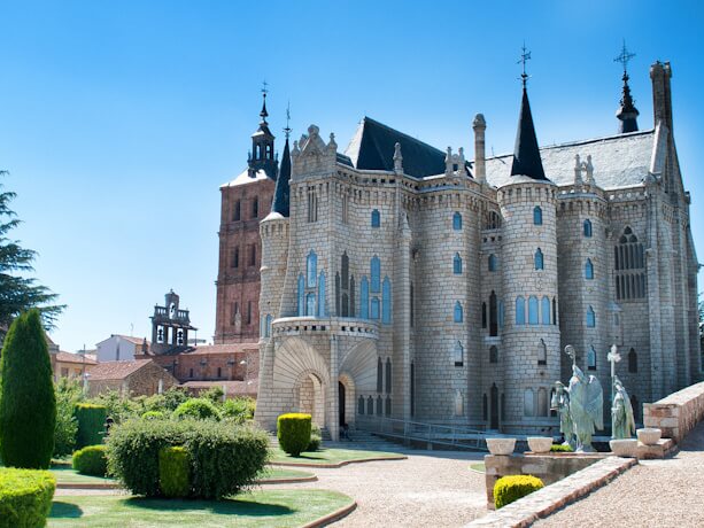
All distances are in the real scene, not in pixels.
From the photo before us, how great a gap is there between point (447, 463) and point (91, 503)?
17.2 m

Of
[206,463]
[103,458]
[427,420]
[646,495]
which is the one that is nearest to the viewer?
[646,495]

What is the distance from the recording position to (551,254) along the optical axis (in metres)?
45.6

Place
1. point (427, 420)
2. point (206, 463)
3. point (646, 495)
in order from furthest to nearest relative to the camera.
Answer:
point (427, 420) → point (206, 463) → point (646, 495)

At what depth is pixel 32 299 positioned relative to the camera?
37789 mm

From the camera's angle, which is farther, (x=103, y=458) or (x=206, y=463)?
(x=103, y=458)

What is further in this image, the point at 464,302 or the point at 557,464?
the point at 464,302

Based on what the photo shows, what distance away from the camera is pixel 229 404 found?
4664cm

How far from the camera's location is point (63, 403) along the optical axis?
28.7 meters

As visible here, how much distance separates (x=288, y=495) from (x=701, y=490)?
964 centimetres

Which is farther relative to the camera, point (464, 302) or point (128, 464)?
point (464, 302)

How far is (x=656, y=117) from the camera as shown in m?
54.8

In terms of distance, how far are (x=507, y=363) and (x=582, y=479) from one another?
100 feet

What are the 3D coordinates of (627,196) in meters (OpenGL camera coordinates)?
(16.12, 3.93, -50.82)

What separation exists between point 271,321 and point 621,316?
66.2ft

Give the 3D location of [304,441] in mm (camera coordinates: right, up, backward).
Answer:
(-1802, -6794, -33358)

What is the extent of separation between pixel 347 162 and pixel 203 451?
29.4 meters

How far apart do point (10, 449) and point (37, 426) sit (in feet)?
2.32

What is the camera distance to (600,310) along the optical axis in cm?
4834

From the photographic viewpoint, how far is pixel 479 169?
48637mm

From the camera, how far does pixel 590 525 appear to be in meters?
11.8

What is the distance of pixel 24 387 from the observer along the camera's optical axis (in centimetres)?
1922

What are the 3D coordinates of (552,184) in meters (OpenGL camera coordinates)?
(10.75, 4.27, -46.52)
